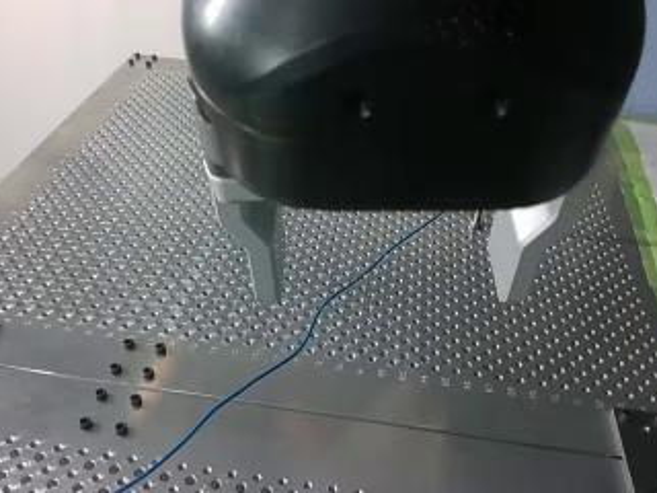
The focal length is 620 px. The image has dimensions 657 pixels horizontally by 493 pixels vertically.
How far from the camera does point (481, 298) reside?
66.7 cm

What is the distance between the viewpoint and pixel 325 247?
722 mm

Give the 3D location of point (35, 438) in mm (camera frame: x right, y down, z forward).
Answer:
(-234, 154, 502)

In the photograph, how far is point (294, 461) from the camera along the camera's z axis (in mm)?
498

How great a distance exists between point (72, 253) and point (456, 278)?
42.2 cm

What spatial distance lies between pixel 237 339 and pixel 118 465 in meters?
0.159

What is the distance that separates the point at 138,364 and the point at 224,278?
140mm

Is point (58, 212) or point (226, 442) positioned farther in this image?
point (58, 212)

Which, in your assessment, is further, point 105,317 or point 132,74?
point 132,74

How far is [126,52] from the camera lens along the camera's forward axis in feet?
5.306

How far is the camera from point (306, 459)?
50.0cm

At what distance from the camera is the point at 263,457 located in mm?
499

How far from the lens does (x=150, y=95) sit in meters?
1.005

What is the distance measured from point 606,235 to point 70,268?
62.9 cm

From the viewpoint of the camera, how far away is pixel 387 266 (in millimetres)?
703

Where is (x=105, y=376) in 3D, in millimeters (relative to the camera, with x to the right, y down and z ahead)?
(-197, 116, 555)

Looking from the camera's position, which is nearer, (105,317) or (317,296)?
(105,317)

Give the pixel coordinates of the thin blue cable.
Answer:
(313, 325)
